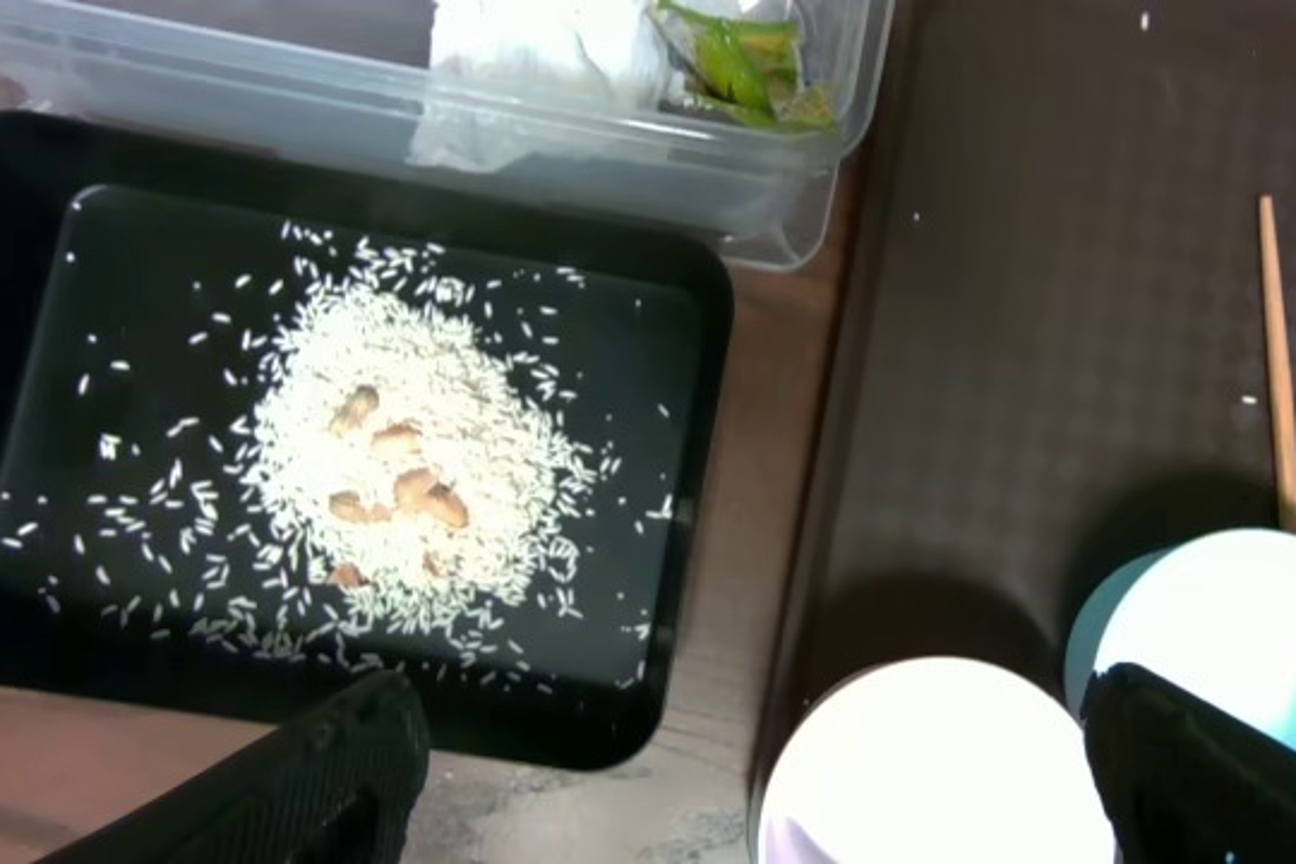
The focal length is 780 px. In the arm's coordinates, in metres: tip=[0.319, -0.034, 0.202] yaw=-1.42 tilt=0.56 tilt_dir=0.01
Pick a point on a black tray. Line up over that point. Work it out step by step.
Black tray: pixel (25, 337)
Spot straight below the gripper: (696, 573)
Error right in the picture ≈ -0.255 m
Error up in the picture ≈ 0.086 m
Picture right, in the arm's axes = (cos(yaw), sin(yaw)) = (cos(-1.42), sin(-1.42)) = (0.150, -0.989)
Picture up, in the arm's axes = (-sin(yaw), cos(yaw)) = (0.989, 0.150)
Move = error right · picture right + error up · picture up = -0.255 · (0.150, -0.989) + 0.086 · (0.989, 0.150) = (0.047, 0.265) m
New position = tip + move = (0.319, -0.034) + (0.047, 0.265) = (0.366, 0.231) m
Distance to move = √(0.047² + 0.265²) = 0.269 m
Lined up before the move (within 0.02 m)? 0.269 ≥ 0.02, so no
